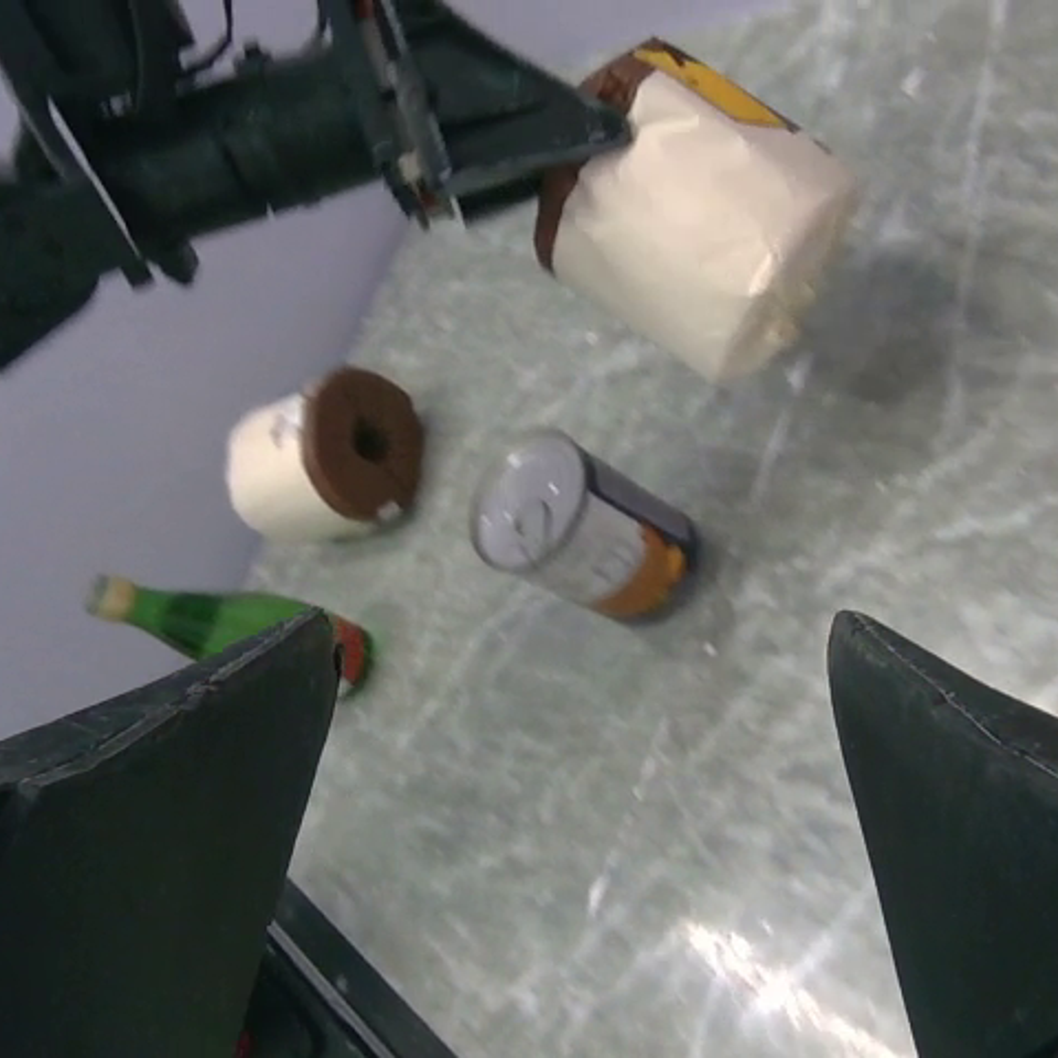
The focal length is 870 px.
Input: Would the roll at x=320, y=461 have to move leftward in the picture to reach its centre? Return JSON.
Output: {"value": "no"}
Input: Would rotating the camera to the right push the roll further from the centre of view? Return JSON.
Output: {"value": "yes"}
